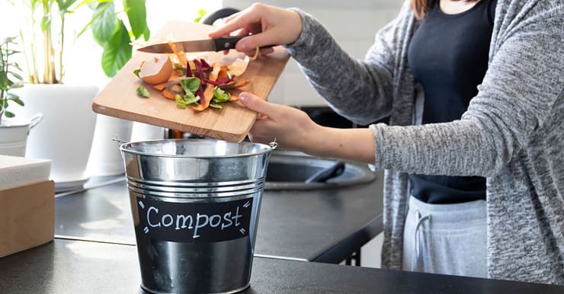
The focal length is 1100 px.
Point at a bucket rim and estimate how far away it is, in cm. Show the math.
Location: (132, 151)
Endpoints: (120, 148), (270, 150)
Apparent size = sqrt((270 - 120)**2 + (150 - 148)**2) = 150 px
Real size ~ 21.1 cm
Depth = focal length * real size / apparent size = 1100 * 21.1 / 150 = 154.7 cm
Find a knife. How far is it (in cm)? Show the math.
Location: (195, 45)
Endpoints: (137, 49), (246, 36)
Apparent size = sqrt((246 - 137)**2 + (49 - 36)**2) = 110 px
Real size ~ 19.9 cm
Depth = focal length * real size / apparent size = 1100 * 19.9 / 110 = 199.0 cm
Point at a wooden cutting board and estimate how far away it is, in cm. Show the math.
Location: (187, 117)
Endpoints: (94, 99), (273, 84)
Apparent size = sqrt((273 - 94)**2 + (99 - 84)**2) = 180 px
Real size ~ 29.5 cm
Depth = focal length * real size / apparent size = 1100 * 29.5 / 180 = 180.3 cm
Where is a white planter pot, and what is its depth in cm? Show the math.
Location: (62, 129)
Endpoints: (54, 84), (71, 189)
Apparent size = sqrt((71 - 54)**2 + (189 - 84)**2) = 106 px
Real size ~ 21.6 cm
Depth = focal length * real size / apparent size = 1100 * 21.6 / 106 = 224.2 cm
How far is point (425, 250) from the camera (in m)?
2.185
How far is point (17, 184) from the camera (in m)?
1.733
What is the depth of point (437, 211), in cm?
213.9
